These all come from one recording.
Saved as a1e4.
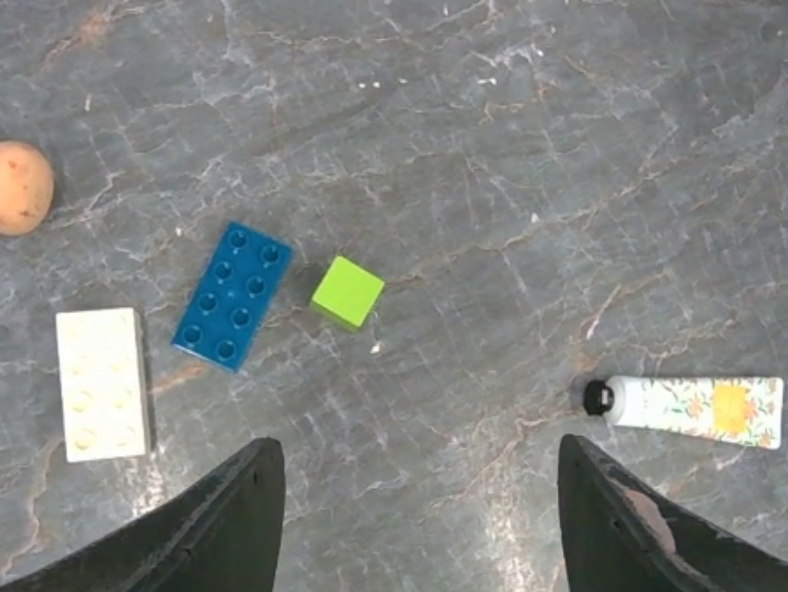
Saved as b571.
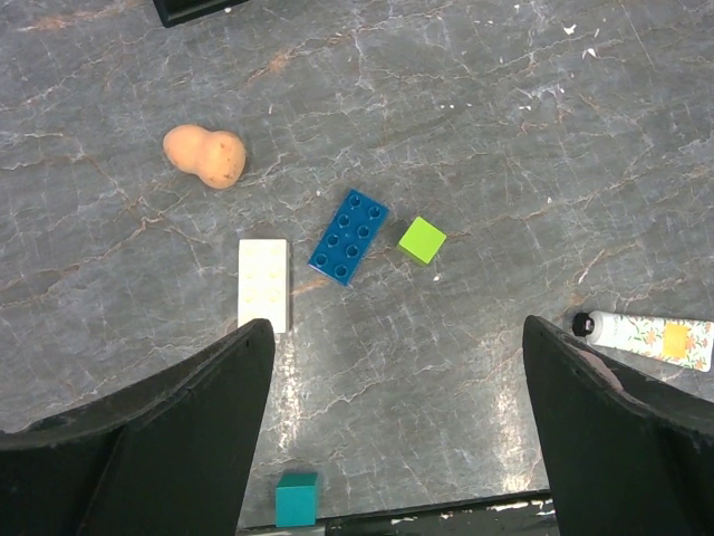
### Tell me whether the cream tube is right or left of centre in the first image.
right

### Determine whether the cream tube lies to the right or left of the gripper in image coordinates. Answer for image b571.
right

